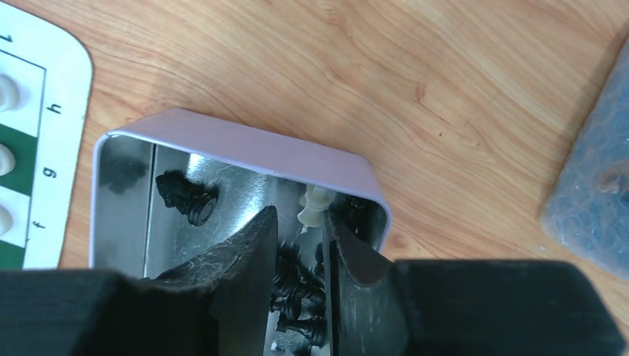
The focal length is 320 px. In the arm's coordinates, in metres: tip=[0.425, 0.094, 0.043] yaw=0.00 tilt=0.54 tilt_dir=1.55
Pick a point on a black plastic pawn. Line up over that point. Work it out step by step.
Black plastic pawn: pixel (311, 328)
Spot straight below the gripper: (300, 195)
Gap right in the image ≈ 0.005 m
Gap up in the image ≈ -0.080 m
Image right, in the arm's axes = (cos(yaw), sin(yaw)) = (cos(0.00), sin(0.00)) = (1.000, 0.000)
Image up, in the arm's axes = (-sin(yaw), cos(yaw)) = (0.000, 1.000)
Move = gap right × image right + gap up × image up = 0.005 × (1.000, 0.000) + (-0.080) × (0.000, 1.000) = (0.005, -0.080) m
Target = tip + move = (0.425, 0.094) + (0.005, -0.080) = (0.430, 0.014) m
Distance to move = √(0.005² + (-0.080)²) = 0.080 m
Lined up before the move (within 0.02 m)? 0.080 ≥ 0.02, so no
